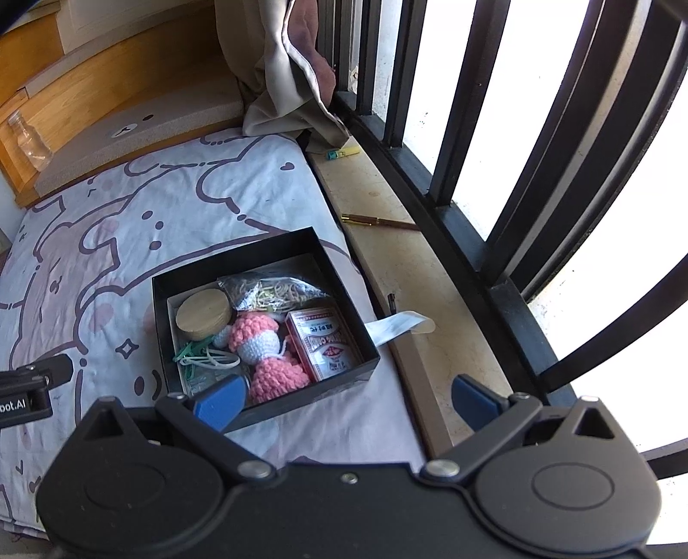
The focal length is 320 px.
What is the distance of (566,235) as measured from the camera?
10.55 inches

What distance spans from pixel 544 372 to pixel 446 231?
8.05 inches

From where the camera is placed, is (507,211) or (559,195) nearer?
(559,195)

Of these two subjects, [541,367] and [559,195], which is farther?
[541,367]

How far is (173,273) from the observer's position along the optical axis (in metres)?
0.311

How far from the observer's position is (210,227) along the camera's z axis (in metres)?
0.426

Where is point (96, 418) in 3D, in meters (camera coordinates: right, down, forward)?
(-0.069, 0.033, 0.062)

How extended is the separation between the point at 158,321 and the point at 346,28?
0.602 m

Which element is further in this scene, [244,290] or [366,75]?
[366,75]

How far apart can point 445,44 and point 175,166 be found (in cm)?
50.4

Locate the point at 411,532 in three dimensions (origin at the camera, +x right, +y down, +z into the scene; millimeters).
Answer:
(10, 37, 40)

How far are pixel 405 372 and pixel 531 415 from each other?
0.926ft

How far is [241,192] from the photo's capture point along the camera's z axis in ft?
1.536

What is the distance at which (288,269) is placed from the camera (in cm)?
37.6

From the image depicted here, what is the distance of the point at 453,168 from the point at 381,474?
0.364m

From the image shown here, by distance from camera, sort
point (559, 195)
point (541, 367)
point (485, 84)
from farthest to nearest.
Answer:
point (541, 367) → point (485, 84) → point (559, 195)

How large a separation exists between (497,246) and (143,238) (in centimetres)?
48.1

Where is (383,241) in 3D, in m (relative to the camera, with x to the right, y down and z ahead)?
(0.052, -0.092, 0.505)

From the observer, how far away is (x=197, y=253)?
40.2cm

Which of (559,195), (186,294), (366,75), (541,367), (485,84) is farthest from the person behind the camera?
(366,75)

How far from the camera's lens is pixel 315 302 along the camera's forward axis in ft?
1.140

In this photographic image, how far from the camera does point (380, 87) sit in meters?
0.472

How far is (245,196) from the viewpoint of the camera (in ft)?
1.519
